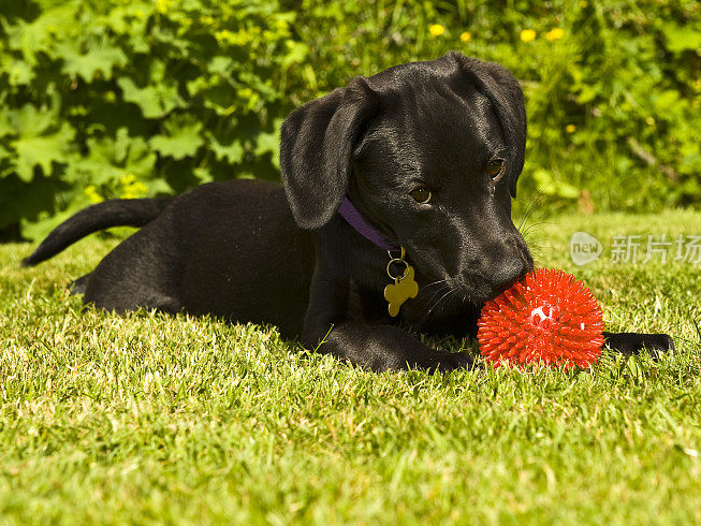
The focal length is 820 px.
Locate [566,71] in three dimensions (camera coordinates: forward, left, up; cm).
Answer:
(698, -186, 165)

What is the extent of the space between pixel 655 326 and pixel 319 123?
138cm

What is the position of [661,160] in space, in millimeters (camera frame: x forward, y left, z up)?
(7201, -2777, 914)

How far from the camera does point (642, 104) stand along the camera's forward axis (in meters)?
7.07

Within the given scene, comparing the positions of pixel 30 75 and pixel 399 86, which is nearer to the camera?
pixel 399 86

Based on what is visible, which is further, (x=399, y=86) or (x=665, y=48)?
(x=665, y=48)

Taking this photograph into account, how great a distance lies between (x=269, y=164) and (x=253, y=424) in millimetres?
4595

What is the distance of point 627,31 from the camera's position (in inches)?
285

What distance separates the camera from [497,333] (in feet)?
7.98

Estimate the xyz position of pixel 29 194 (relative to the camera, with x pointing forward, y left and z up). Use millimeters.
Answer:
(6125, 2368, 504)

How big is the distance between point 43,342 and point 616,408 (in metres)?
1.94

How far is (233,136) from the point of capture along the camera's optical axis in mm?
6202

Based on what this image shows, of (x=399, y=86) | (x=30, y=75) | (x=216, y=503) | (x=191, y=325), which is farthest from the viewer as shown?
(x=30, y=75)

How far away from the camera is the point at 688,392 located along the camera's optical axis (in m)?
2.07

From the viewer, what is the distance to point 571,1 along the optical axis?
699 cm

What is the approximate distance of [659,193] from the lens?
7.26 m

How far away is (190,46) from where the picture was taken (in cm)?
595

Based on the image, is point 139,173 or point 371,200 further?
point 139,173

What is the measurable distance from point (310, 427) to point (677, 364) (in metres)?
1.11

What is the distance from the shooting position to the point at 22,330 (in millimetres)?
3106

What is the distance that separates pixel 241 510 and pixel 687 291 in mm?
2627

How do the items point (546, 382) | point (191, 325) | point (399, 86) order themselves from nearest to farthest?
point (546, 382)
point (399, 86)
point (191, 325)

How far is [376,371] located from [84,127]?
455 cm
